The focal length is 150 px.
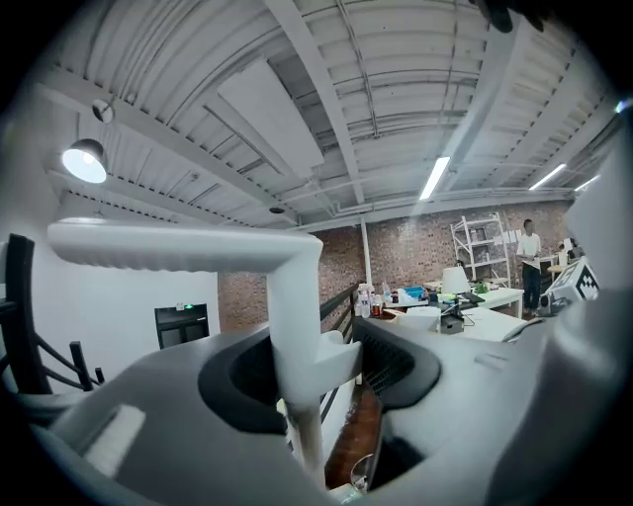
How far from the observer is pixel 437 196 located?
2776 mm

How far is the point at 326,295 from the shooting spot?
3737 mm

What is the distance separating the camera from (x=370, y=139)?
1.862 meters

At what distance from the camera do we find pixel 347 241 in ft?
12.435

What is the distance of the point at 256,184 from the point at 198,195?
145.4 centimetres

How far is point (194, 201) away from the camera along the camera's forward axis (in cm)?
290.2

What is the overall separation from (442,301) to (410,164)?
8.020 feet

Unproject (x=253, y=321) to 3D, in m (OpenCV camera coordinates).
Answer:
(-2.103, 2.440, 4.406)

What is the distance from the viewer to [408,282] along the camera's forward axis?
10.161ft

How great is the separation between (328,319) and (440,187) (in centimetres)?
418.0

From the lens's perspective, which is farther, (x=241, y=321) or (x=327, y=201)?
(x=241, y=321)

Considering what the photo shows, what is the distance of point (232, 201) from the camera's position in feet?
10.620

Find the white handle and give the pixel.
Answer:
(294, 327)

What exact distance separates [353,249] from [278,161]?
265.6 cm

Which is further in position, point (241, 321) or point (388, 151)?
point (241, 321)

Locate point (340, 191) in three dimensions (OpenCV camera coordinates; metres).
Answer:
(0.520, -1.279, 3.234)

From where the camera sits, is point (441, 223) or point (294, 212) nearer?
point (441, 223)

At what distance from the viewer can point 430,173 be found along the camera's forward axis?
173.5cm
